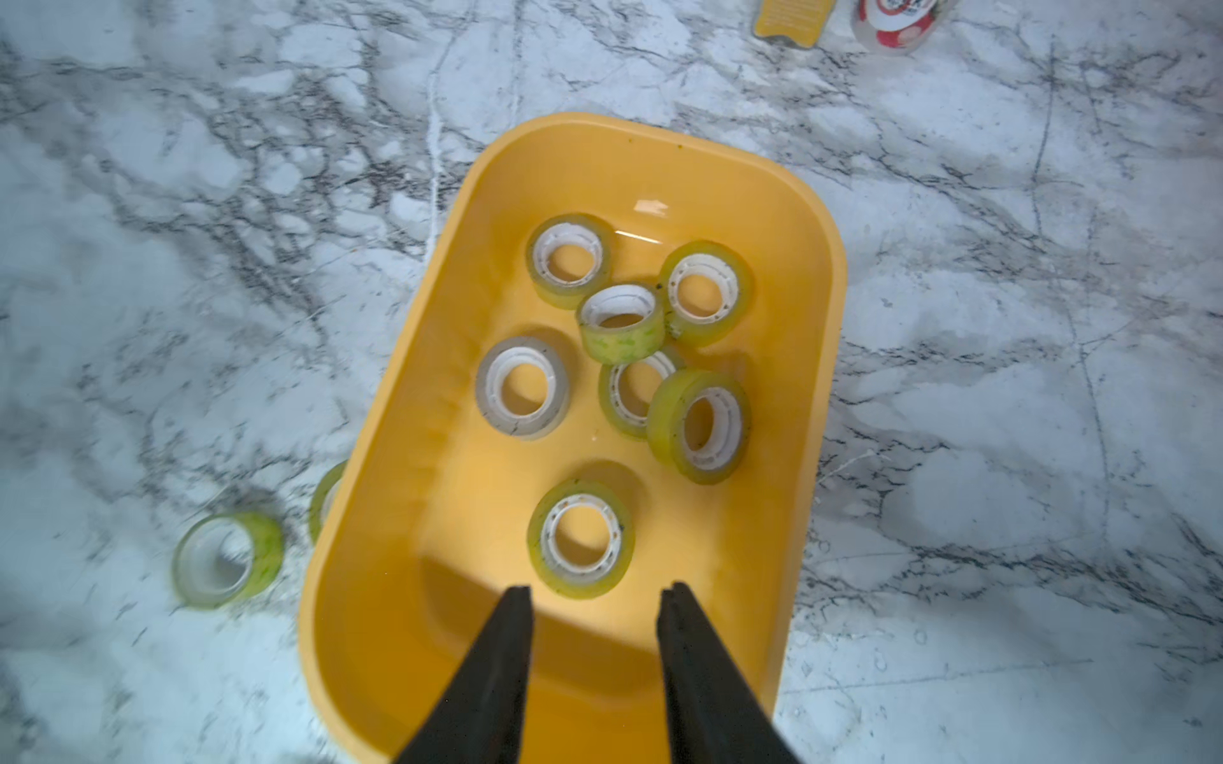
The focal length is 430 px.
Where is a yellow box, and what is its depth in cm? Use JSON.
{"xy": [410, 528], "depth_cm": 20.4}
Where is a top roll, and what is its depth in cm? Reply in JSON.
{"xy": [622, 323], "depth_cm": 22.1}
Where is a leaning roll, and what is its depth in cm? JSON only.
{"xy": [702, 423], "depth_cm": 21.9}
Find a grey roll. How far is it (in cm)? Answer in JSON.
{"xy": [522, 387], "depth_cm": 22.7}
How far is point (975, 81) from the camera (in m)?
0.274
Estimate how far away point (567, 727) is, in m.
0.177
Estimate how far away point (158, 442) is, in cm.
23.2
